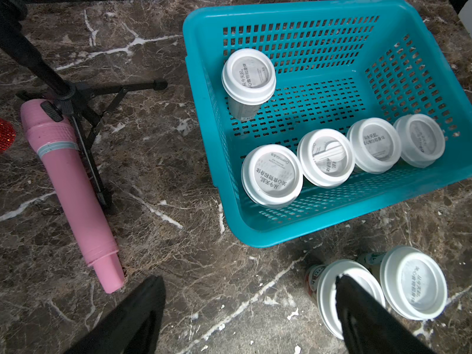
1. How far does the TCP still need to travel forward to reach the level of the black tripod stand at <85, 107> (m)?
about 0.175 meters
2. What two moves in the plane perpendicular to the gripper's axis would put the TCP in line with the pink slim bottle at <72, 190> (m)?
0.203 meters left / 0.033 meters down
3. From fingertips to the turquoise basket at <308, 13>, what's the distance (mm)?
about 315 millimeters
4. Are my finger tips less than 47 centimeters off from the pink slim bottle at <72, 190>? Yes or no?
yes
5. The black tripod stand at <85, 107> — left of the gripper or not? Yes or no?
yes
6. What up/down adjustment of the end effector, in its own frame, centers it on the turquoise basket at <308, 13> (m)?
0.146 meters up
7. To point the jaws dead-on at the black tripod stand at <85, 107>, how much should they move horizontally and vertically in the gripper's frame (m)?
0.190 meters left / 0.047 meters up
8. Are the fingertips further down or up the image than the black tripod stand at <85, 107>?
down
